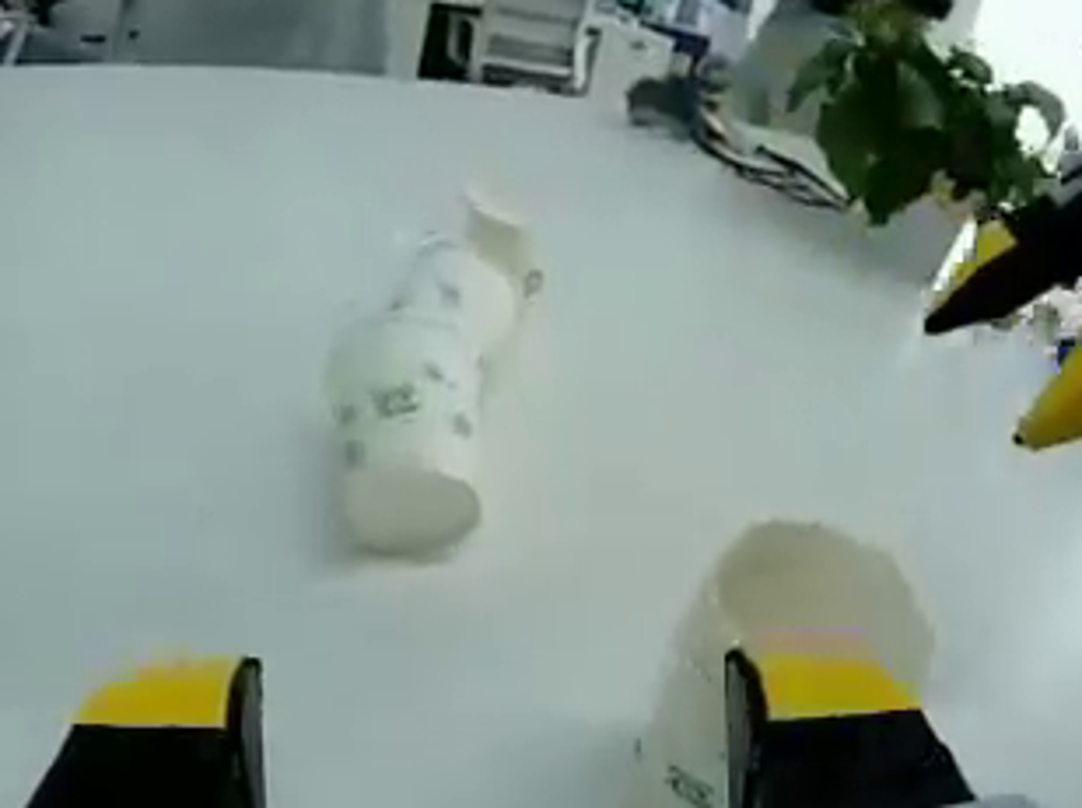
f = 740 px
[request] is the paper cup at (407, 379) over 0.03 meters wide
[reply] Yes
